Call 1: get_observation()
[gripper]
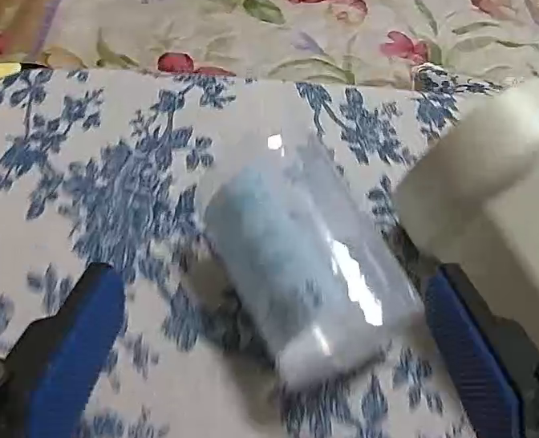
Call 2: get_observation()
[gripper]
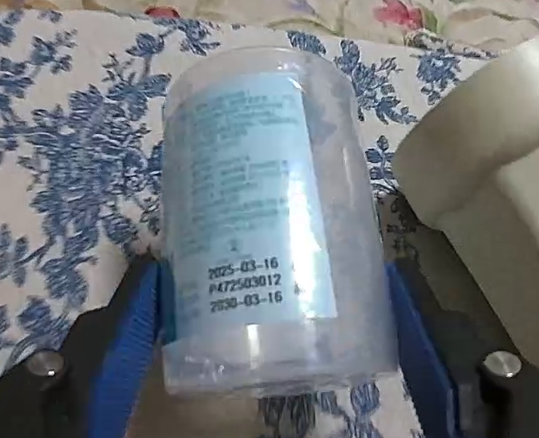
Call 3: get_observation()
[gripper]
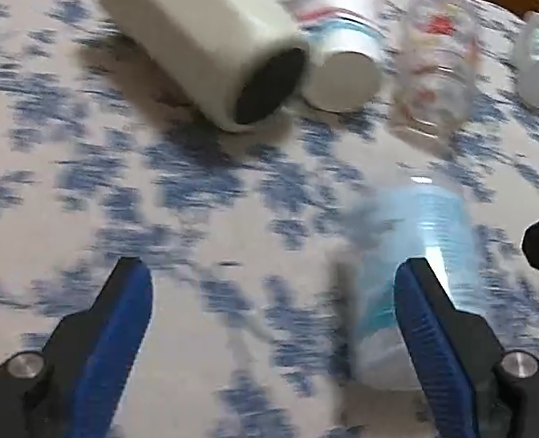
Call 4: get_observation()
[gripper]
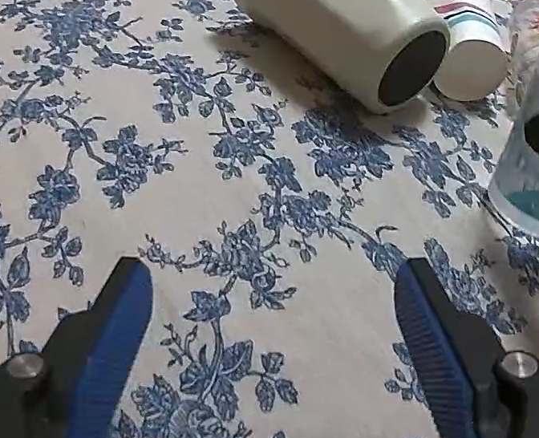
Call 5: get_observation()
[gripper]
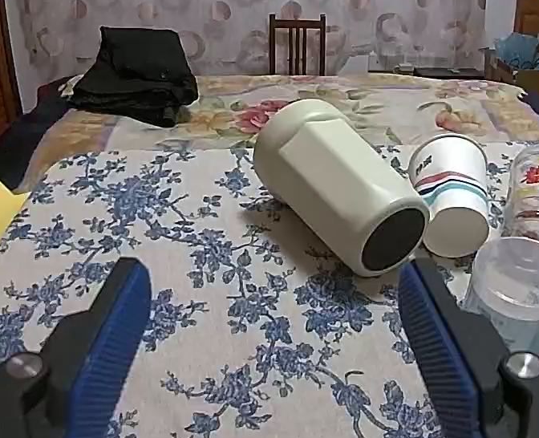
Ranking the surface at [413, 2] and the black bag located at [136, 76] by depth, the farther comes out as the surface at [413, 2].
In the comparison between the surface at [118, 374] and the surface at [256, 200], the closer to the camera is the surface at [118, 374].
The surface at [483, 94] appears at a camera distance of 1368 mm.
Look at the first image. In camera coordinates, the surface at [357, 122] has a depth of 266 mm.
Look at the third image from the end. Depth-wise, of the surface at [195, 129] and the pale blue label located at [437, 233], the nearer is the pale blue label located at [437, 233].
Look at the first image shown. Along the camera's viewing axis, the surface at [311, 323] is 147 mm out.
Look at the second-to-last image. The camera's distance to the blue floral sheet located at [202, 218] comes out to 216 mm.
